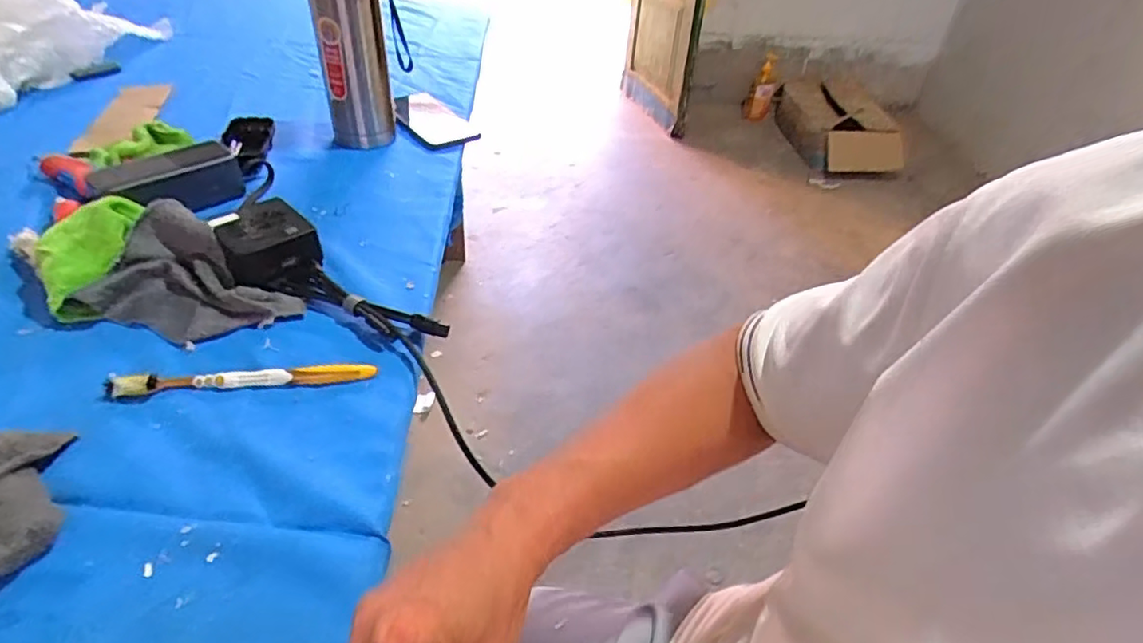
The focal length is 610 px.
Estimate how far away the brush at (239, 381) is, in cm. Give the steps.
Opposite edges: (103, 387), (376, 375)
Physical size parallel to the image plane ≈ 20.9 cm
Size in pixels = sqrt((376 - 103)^2 + (387 - 375)^2) = 273 px
Distance from the camera = focal length * physical size / size in pixels = 610 * 20.9 / 273 = 46.7 cm
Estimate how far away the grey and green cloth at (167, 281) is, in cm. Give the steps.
Opposite edges: (31, 249), (304, 303)
Physical size parallel to the image plane ≈ 23.5 cm
Size in pixels = sqrt((304 - 31)^2 + (303 - 249)^2) = 278 px
Distance from the camera = focal length * physical size / size in pixels = 610 * 23.5 / 278 = 51.6 cm
